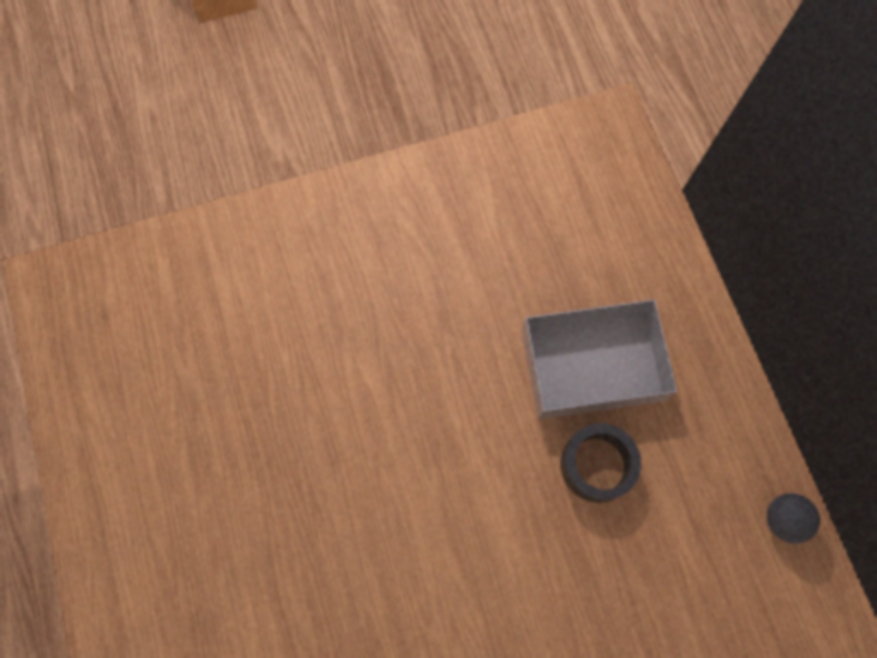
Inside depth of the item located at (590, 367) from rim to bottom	5.9 cm
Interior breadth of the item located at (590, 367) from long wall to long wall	13.3 cm
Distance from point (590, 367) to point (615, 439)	11.9 cm
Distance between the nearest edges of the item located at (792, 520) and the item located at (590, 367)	19.1 cm
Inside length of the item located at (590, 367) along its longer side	18.4 cm
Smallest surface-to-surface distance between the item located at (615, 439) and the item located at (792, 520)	18.0 cm
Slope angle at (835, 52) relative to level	90 degrees
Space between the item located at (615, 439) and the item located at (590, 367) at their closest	2.5 cm
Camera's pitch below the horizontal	73 degrees
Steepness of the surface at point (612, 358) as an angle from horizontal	0 degrees
